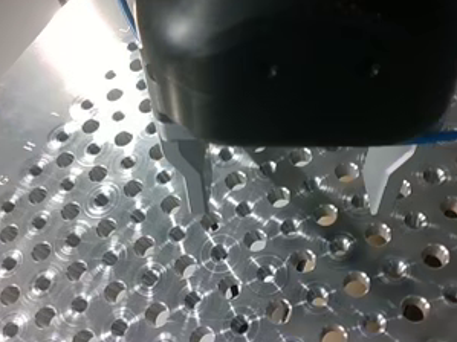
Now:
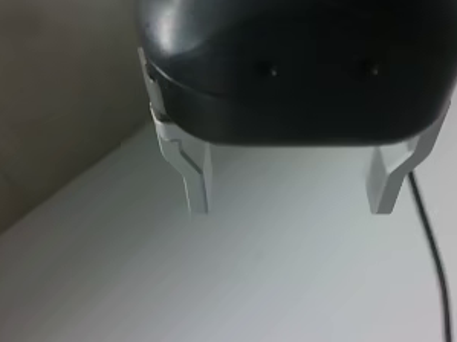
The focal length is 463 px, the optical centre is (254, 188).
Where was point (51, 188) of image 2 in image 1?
out of view
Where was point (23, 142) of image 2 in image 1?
out of view
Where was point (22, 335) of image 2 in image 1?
out of view
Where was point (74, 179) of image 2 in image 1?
out of view
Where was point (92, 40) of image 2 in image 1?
out of view
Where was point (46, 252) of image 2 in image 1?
out of view
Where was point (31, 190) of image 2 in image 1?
out of view
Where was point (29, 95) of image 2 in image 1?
out of view
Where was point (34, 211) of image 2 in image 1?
out of view
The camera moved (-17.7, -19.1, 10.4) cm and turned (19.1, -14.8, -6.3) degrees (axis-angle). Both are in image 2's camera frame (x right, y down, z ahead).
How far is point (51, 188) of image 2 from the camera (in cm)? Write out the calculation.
In image 1: out of view, so can't triangulate
Depth ≈ 210.0 cm
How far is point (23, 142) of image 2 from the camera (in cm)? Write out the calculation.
In image 1: out of view, so can't triangulate
Depth ≈ 195.5 cm
